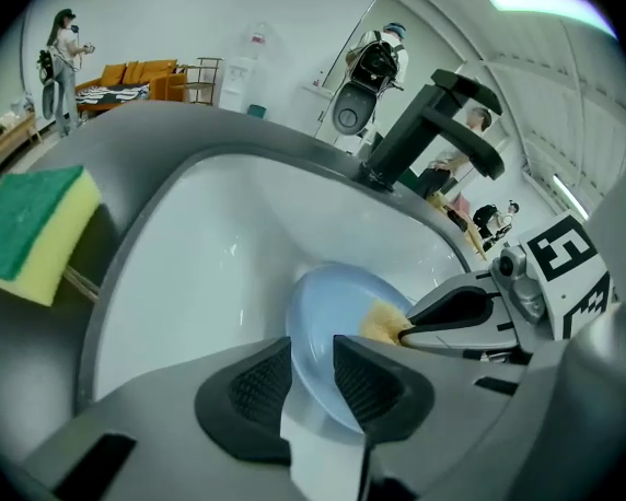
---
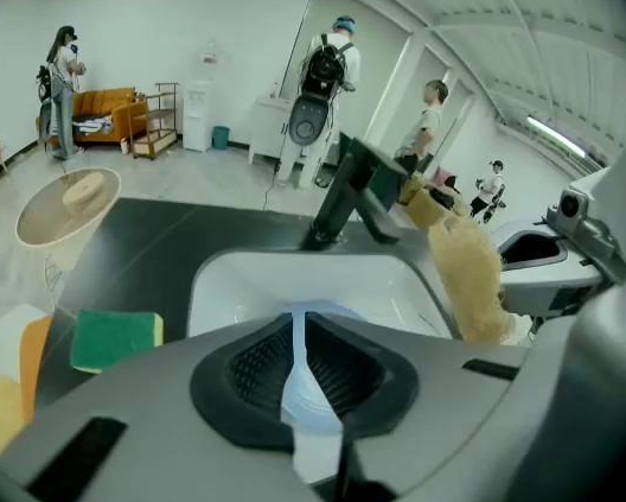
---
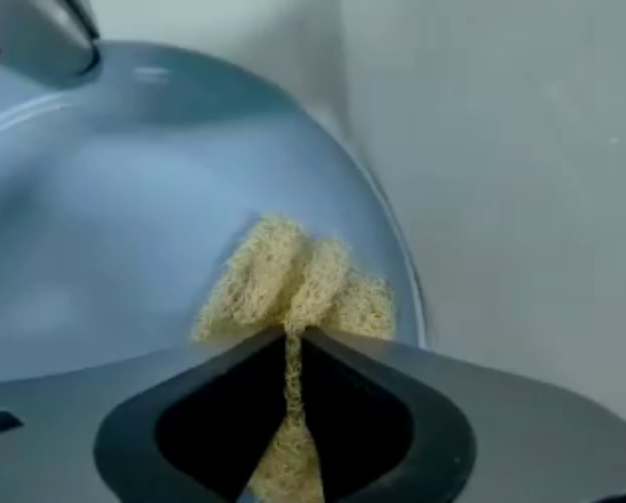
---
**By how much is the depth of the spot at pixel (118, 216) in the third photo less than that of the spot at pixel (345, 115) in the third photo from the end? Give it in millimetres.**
980 mm

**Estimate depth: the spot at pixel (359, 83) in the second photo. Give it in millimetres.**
1905 mm

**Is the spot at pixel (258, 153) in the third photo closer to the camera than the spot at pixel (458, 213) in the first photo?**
yes

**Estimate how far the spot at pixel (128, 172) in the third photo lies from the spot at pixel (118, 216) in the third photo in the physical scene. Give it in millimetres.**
21 mm

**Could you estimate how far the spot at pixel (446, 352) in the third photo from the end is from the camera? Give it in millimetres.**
103 mm

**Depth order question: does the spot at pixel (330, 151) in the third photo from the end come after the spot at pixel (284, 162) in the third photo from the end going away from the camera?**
yes

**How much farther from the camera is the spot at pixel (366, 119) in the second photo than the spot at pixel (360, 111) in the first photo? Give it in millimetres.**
1300 mm

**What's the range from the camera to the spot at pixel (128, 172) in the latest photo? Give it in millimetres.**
124 mm

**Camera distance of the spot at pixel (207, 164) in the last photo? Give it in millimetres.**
127 mm

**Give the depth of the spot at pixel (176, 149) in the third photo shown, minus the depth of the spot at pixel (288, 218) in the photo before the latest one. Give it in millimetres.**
-210 mm

